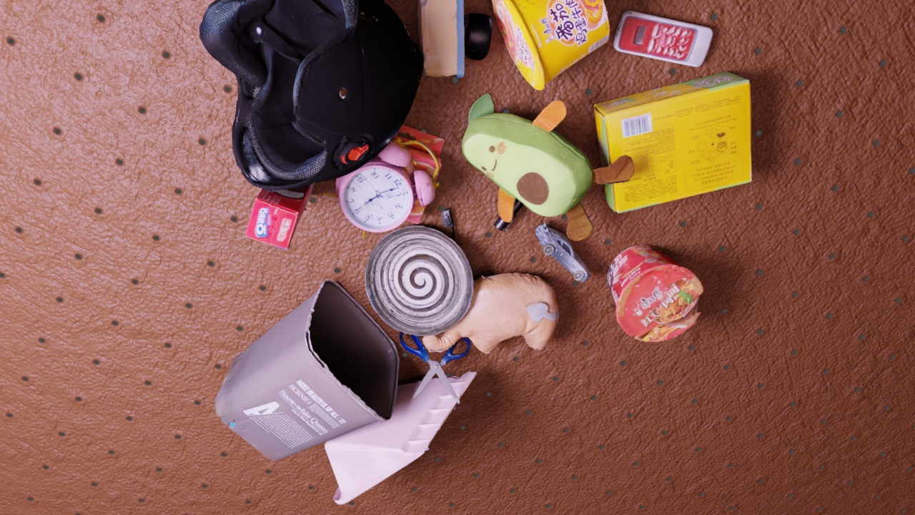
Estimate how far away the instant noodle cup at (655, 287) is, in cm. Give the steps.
Endpoints: (647, 245), (647, 342)
Physical size: about 15.6 cm
Apparent size = 342 - 245 = 97 px
Focal length: about 660 px
Distance from the camera = focal length * physical size / apparent size = 660 * 15.6 / 97 = 106.1 cm
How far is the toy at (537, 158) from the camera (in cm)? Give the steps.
Endpoints: (465, 158), (632, 158)
Physical size: about 23.8 cm
Apparent size = 632 - 465 = 167 px
Distance from the camera = focal length * physical size / apparent size = 660 * 23.8 / 167 = 94.1 cm
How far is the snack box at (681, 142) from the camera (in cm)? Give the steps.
Endpoints: (603, 155), (751, 119)
Physical size: about 22.6 cm
Apparent size = sqrt((751 - 603)^2 + (155 - 119)^2) = 152 px
Distance from the camera = focal length * physical size / apparent size = 660 * 22.6 / 152 = 98.1 cm
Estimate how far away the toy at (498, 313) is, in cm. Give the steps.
Endpoints: (421, 338), (555, 328)
Physical size: about 21.9 cm
Apparent size = sqrt((555 - 421)^2 + (338 - 328)^2) = 134 px
Distance from the camera = focal length * physical size / apparent size = 660 * 21.9 / 134 = 107.9 cm
